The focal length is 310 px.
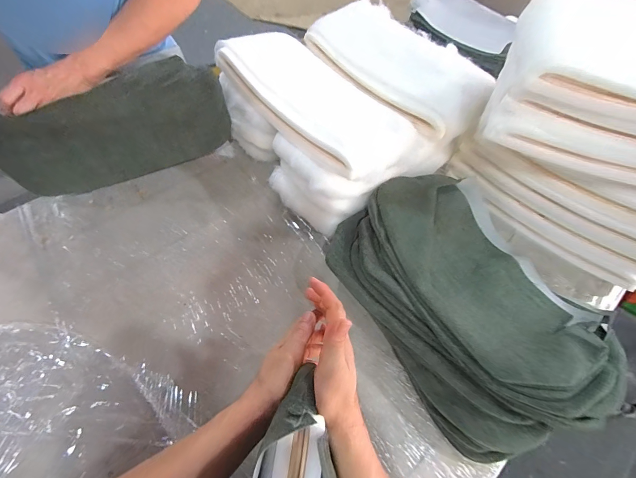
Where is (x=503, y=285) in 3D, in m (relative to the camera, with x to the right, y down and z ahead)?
(0.347, 0.088, 0.598)

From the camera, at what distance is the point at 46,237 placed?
2.095 feet

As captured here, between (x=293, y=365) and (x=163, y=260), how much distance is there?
0.422m

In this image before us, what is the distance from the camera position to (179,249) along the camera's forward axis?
654 mm

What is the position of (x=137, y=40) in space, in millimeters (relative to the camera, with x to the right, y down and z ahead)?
(-336, -367, 569)

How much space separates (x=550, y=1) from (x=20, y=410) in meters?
1.025

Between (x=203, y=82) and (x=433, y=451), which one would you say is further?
(x=203, y=82)

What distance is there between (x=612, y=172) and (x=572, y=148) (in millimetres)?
96

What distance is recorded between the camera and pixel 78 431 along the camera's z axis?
18.31 inches

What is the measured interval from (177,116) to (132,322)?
17.06 inches

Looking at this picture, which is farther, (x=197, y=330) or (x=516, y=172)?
(x=516, y=172)

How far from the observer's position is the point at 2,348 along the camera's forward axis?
50.6cm

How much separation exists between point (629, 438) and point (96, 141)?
2.040 m

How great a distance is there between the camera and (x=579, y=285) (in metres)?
0.709

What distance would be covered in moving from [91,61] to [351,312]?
0.678 m

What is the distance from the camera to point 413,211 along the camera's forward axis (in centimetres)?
61.3

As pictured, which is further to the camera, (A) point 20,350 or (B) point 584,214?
(B) point 584,214

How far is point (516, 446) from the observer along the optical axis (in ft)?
1.624

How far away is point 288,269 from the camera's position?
67.9 cm

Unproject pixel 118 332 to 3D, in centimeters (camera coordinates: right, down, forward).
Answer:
(-36.8, 17.2, 54.9)

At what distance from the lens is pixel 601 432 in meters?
1.243
